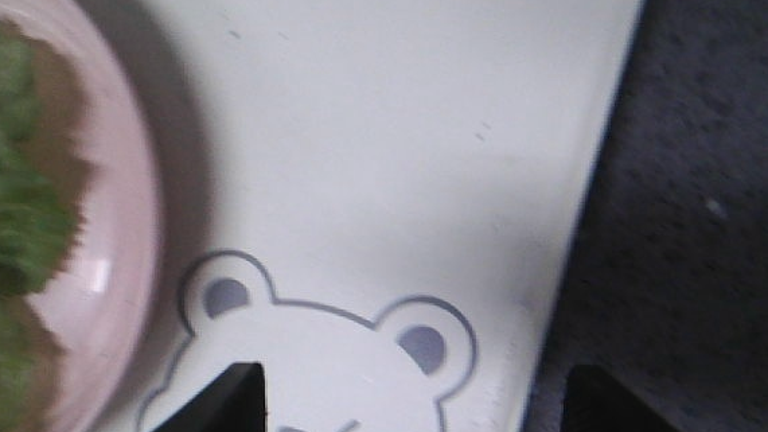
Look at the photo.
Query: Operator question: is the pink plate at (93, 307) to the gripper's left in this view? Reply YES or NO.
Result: YES.
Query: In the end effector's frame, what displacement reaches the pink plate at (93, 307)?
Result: Left: 0.114 m / down: 0.034 m / forward: 0.113 m.
